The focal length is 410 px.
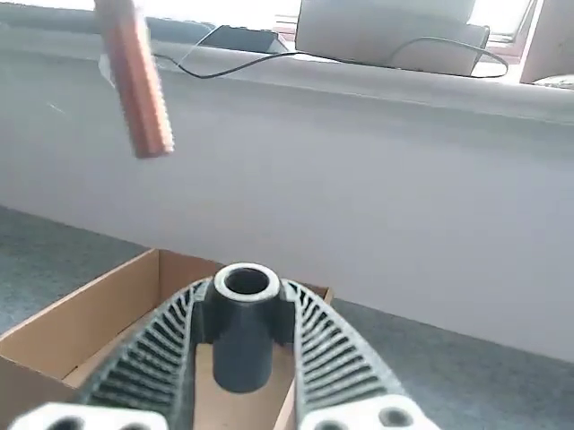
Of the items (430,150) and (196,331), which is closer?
(196,331)

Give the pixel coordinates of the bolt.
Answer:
(137, 90)

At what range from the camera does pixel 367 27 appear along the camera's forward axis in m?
0.354

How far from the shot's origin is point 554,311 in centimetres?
40.7

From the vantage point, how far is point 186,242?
542mm

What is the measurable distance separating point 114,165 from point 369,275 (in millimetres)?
358

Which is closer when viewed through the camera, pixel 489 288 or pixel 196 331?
pixel 196 331

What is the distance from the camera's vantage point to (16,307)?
40.1cm

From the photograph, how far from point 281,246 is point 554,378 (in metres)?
0.308

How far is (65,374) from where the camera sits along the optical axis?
32.2 centimetres

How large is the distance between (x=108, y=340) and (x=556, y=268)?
0.428 m

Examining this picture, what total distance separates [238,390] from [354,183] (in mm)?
346

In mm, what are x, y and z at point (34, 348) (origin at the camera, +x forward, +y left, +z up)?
(288, 173, -99)

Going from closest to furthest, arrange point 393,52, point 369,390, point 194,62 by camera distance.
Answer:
point 369,390 → point 393,52 → point 194,62

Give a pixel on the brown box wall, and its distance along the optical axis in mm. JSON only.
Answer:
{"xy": [82, 323], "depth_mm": 331}

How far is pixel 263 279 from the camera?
0.121 m

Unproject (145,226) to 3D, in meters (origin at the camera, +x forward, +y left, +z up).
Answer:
(0.557, 0.184, -0.026)

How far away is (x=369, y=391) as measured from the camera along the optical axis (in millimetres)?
81

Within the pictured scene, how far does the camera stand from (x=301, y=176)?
1.514 feet
